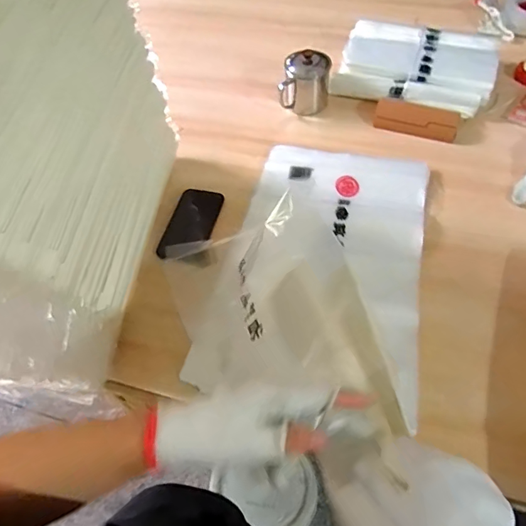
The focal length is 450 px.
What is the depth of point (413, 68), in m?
0.90
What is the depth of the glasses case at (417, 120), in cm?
86.4
